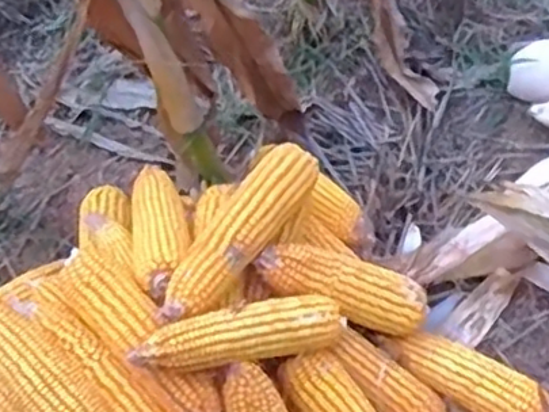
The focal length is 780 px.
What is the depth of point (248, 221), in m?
0.747
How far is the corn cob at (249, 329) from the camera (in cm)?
72.3
